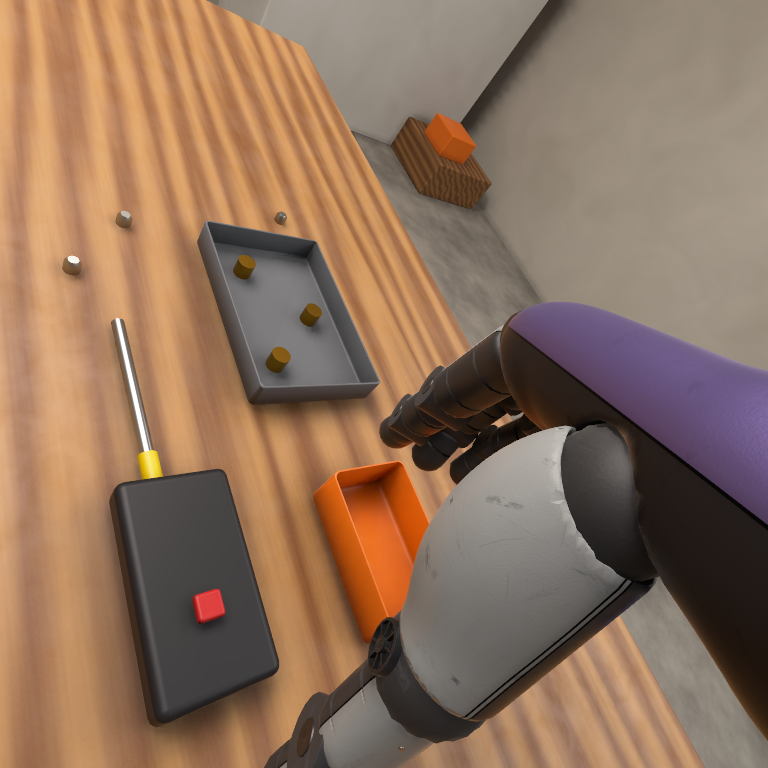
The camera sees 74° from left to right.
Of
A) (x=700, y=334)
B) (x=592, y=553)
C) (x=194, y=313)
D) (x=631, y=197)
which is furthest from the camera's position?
(x=631, y=197)

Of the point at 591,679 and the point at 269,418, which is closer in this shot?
the point at 269,418

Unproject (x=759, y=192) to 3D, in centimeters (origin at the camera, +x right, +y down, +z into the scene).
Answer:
(173.4, -88.5, 234.1)

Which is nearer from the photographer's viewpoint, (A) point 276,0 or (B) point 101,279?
(B) point 101,279

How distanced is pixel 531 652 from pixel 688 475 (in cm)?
6.2

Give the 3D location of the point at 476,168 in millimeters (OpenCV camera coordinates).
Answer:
(597, -1390, 3270)

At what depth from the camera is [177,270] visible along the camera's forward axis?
1.909 feet

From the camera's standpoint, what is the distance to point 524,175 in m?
3.269

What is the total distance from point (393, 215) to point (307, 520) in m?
0.654

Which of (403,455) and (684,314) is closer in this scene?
(403,455)

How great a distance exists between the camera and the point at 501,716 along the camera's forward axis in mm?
489

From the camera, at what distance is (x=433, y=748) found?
1.429ft

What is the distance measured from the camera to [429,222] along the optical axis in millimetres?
2948

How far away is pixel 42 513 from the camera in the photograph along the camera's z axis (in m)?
0.375

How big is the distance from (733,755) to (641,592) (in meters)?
2.450

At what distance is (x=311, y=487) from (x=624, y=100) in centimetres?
313.9

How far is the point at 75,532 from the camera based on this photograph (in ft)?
1.245

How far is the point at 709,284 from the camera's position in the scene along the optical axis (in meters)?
2.504

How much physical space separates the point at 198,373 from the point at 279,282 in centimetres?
19.7

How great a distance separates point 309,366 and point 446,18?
9.396ft

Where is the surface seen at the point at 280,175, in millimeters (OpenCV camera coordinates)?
(-167, -336, 818)

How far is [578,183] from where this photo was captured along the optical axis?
9.833 feet

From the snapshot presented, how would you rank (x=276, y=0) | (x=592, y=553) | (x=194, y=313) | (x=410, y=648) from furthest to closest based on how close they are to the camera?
(x=276, y=0) → (x=194, y=313) → (x=410, y=648) → (x=592, y=553)
